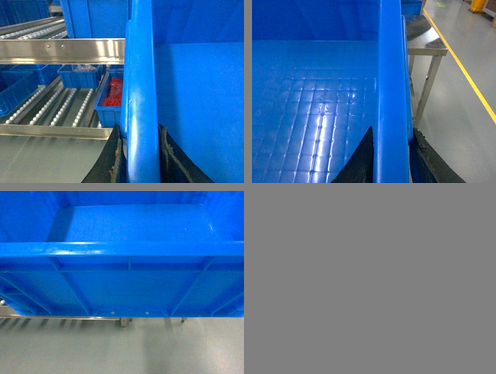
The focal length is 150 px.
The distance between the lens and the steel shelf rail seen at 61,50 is 57.8 cm.
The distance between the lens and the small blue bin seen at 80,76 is 125.9 cm.
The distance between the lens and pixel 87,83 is 129.1 cm.
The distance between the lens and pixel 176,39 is 27.5 cm.
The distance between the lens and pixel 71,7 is 54.5 cm.
